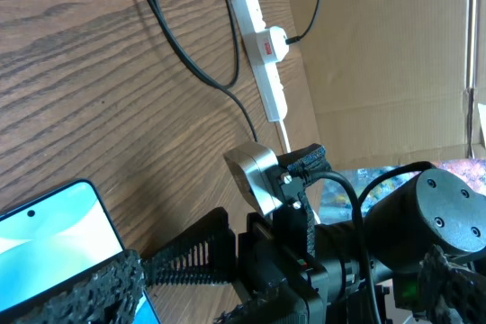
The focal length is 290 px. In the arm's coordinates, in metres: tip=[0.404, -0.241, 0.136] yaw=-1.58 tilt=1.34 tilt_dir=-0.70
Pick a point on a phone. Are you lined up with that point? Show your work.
Phone: at (58, 238)
Going straight down, the gripper lands at: (8, 268)
Gap right in the image ~ 0.019 m
Gap up in the image ~ 0.017 m
Image right, in the arm's axes = (cos(yaw), sin(yaw)) = (cos(-1.58), sin(-1.58)) = (-0.009, -1.000)
Image up, in the arm's axes = (-sin(yaw), cos(yaw)) = (1.000, -0.009)
Move = gap right * image right + gap up * image up = 0.019 * (-0.009, -1.000) + 0.017 * (1.000, -0.009) = (0.017, -0.019) m
Target = tip + move = (0.404, -0.241) + (0.017, -0.019) = (0.421, -0.260) m
Length of the move = sqrt(0.017**2 + (-0.019)**2) = 0.025 m
Lined up (within 0.02 m)? 0.025 >= 0.02, so no
